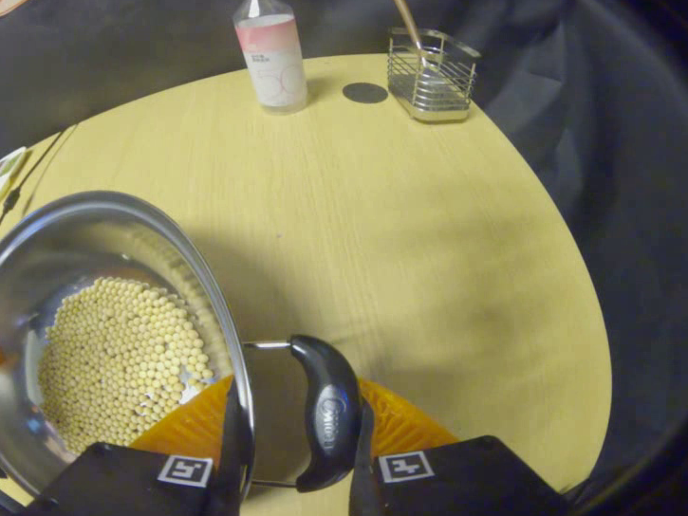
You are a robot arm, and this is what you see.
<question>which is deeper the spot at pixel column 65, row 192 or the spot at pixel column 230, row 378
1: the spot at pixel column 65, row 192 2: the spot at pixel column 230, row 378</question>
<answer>1</answer>
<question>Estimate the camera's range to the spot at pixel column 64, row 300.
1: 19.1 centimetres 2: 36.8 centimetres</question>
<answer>1</answer>
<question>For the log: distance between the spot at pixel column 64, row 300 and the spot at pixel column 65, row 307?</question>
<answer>0.9 centimetres.</answer>
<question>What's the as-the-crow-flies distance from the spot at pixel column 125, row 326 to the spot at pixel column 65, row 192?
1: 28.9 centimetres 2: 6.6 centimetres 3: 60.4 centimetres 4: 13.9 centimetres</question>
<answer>1</answer>
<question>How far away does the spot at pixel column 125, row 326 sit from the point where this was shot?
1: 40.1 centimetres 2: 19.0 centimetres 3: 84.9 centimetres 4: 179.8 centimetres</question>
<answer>2</answer>
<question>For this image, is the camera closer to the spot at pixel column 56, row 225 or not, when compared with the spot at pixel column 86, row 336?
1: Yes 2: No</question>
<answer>1</answer>
